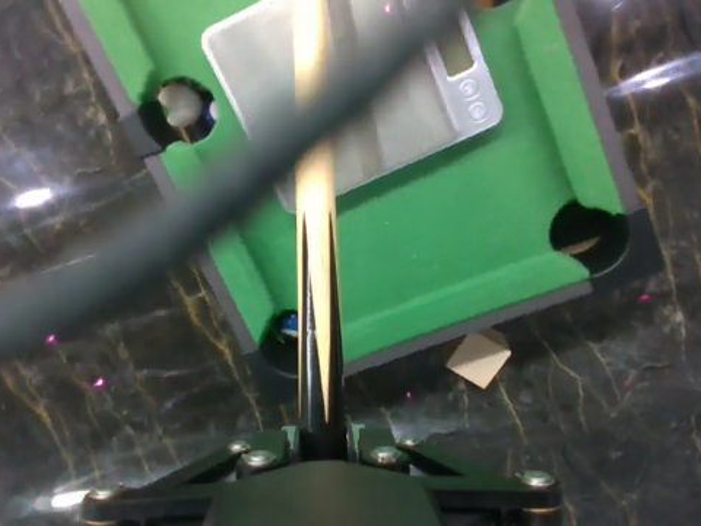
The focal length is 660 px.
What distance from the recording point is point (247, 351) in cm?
38.0

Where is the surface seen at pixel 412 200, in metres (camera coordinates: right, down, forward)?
(0.034, -0.034, 0.364)

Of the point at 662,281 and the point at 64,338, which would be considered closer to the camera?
the point at 662,281

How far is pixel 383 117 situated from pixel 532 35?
81 millimetres

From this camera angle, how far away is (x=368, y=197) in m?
0.36

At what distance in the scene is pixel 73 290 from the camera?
1.474ft

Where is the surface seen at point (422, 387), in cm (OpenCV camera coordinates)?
(5.0, 8.6, 45.8)

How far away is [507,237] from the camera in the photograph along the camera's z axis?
36.8cm

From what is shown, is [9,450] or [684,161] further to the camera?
[9,450]

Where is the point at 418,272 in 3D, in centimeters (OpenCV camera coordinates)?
(3.9, 0.5, 37.6)

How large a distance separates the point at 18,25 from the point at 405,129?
0.25 metres

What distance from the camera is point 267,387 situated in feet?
1.27

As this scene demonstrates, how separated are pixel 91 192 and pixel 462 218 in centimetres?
23.9

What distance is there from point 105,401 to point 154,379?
4.1cm

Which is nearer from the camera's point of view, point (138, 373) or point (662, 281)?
point (662, 281)

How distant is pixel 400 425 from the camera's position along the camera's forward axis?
0.47 meters

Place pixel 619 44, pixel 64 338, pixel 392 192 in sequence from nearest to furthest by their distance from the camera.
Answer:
1. pixel 392 192
2. pixel 619 44
3. pixel 64 338

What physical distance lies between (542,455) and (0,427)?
15.47 inches

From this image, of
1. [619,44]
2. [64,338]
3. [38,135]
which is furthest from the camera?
[64,338]

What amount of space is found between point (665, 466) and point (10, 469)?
477mm

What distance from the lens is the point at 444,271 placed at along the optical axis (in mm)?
374

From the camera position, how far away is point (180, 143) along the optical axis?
35.0 cm

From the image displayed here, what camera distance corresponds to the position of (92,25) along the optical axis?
1.076 ft
